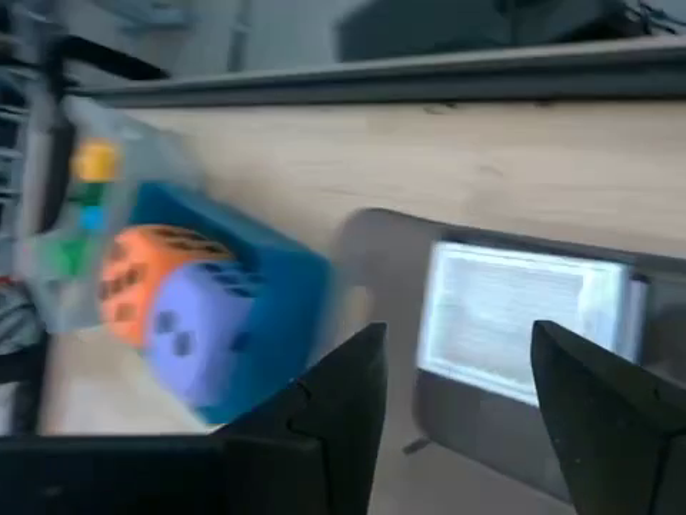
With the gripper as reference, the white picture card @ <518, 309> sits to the right.
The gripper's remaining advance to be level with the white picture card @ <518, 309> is 9 centimeters.
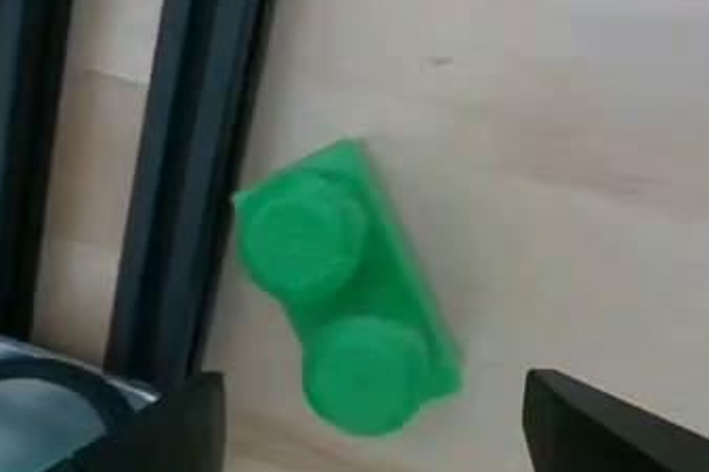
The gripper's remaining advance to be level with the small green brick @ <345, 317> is 4 centimeters.
